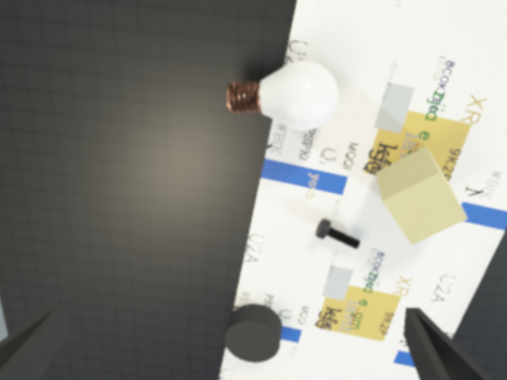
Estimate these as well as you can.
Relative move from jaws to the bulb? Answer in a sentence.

The three-part move needed to put the fingertips on the bulb is 1.5 centimeters right, 2.0 centimeters up and 23.3 centimeters forward.

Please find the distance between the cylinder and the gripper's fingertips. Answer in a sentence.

The straight-line distance between the gripper tips and the cylinder is 38.6 centimeters.

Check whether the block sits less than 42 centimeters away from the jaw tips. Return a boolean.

True

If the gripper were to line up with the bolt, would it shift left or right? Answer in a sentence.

For alignment with the bolt, the direction of travel is right.

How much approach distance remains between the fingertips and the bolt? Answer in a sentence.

Projected onto the approach axis, the distance from the fingertips to the bolt comes to 29.2 centimeters.

